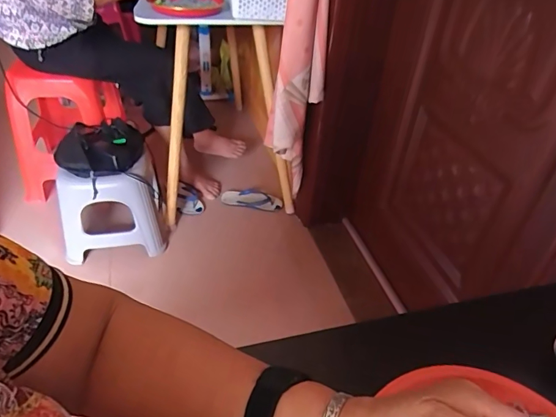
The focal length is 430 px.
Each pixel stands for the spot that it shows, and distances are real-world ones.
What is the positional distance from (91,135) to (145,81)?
9.99 inches

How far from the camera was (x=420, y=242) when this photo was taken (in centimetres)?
124.6

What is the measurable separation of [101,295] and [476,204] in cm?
91.0

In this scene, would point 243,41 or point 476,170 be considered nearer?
point 476,170

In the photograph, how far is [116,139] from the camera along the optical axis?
1349 mm

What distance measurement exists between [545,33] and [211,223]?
1254 mm

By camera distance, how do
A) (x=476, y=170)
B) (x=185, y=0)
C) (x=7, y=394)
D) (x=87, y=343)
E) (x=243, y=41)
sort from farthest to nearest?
1. (x=243, y=41)
2. (x=185, y=0)
3. (x=476, y=170)
4. (x=87, y=343)
5. (x=7, y=394)

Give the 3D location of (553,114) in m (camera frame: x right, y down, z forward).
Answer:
(0.514, -0.176, 0.772)

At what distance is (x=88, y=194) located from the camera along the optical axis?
128.4 centimetres

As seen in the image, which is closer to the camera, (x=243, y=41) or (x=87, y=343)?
(x=87, y=343)

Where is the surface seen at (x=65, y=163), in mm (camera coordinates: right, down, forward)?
(-608, -129, 1257)

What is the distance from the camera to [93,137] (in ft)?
4.49

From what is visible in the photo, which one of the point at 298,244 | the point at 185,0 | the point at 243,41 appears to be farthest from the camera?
the point at 243,41

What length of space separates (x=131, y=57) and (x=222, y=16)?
0.39m

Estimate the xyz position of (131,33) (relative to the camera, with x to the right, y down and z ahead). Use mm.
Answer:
(-695, -833, 2064)

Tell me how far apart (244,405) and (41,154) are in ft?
4.96

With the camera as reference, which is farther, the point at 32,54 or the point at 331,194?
the point at 331,194

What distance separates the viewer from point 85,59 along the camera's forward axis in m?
1.42

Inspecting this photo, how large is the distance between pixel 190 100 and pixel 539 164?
4.296 ft

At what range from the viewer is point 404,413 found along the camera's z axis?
0.23 metres

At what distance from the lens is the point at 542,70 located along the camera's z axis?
2.522ft

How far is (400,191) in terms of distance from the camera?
133.2 cm

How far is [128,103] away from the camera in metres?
2.17
